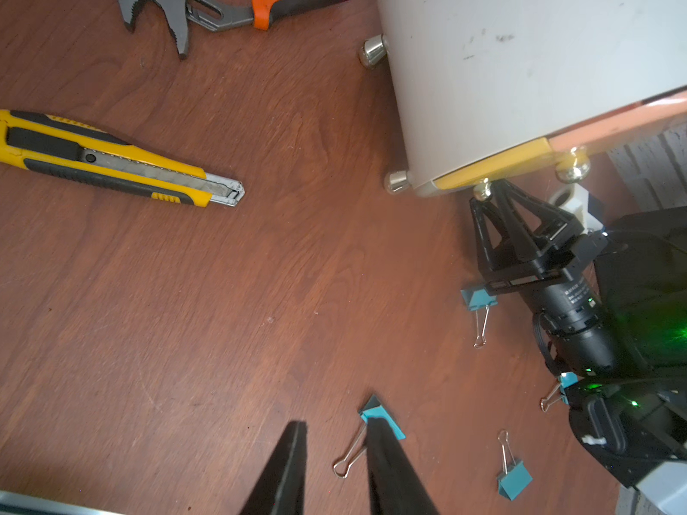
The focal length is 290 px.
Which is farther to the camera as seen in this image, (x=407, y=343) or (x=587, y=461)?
(x=587, y=461)

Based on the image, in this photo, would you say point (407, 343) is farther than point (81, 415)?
Yes

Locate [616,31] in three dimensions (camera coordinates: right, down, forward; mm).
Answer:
(136, -105, 147)

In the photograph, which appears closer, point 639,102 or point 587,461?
point 639,102

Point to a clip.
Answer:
(378,411)

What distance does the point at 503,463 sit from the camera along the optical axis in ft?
1.339

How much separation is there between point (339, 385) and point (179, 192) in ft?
0.723

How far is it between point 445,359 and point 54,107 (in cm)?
42.4

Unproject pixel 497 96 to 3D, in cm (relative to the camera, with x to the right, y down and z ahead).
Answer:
(9.2, -9.0, 17.6)

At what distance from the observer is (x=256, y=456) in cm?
25.5

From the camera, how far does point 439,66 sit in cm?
19.5

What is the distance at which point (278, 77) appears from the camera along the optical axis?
268 mm

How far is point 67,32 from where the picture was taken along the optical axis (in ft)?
0.662

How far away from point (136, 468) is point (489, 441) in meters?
0.413

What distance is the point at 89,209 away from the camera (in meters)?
0.205

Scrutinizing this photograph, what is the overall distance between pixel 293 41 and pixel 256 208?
15.3cm

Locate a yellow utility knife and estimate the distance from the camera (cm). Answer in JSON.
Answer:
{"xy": [98, 159], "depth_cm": 19.7}

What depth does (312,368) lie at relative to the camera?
281 mm

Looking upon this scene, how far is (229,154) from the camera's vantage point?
248mm
